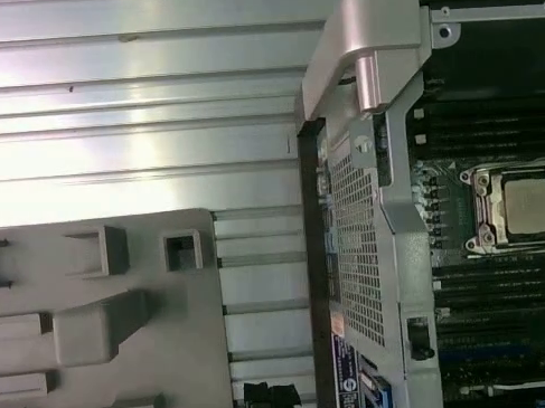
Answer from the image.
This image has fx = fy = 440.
How far are the grey fixture plate at <171, 331> and the spot at pixel <142, 155> from each other in cm?
Answer: 14.8 centimeters
At what distance from the camera does the grey fixture plate at <171, 331> appear in cm?
Answer: 35.1 centimeters
Not the pixel distance, the real one: how far is the spot at pixel <439, 174> from the spot at pixel <449, 274> in cm?
Answer: 8.0 centimeters
how far apart the spot at pixel <475, 177> and the spot at pixel <506, 379>
(in cm)
Answer: 15.7 centimeters
